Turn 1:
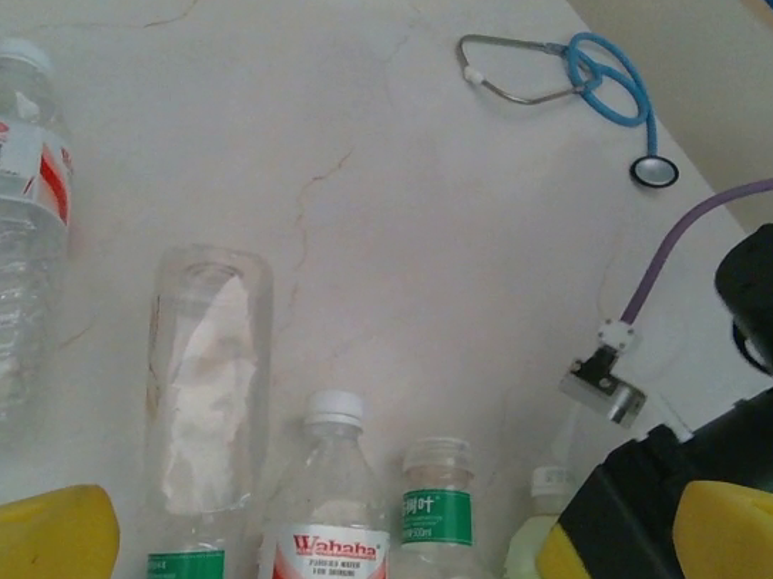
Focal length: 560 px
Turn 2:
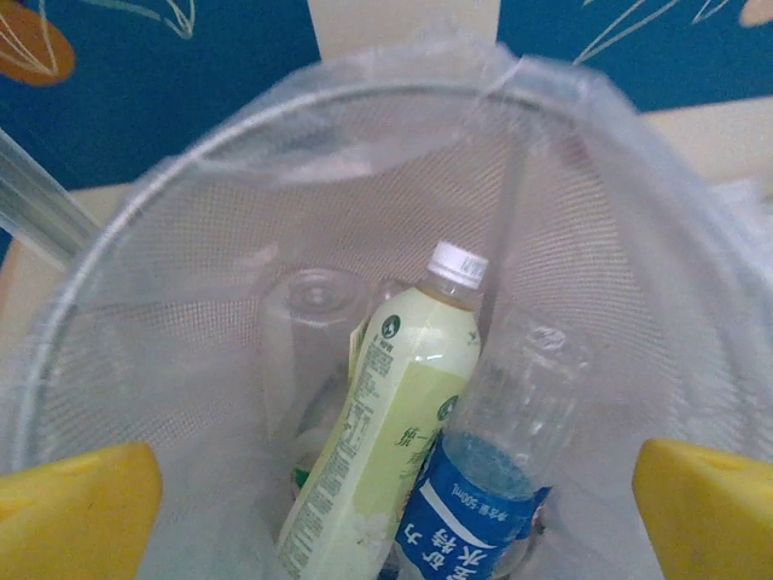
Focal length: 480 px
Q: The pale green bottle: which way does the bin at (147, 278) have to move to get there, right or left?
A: Right.
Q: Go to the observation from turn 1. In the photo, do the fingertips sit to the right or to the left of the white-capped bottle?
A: Right.
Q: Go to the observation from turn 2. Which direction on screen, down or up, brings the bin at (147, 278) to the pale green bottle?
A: Down.
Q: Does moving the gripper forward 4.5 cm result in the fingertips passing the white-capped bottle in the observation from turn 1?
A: No.
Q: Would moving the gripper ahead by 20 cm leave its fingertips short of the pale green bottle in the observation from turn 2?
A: No.
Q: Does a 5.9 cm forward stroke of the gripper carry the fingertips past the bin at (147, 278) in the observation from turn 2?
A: No.
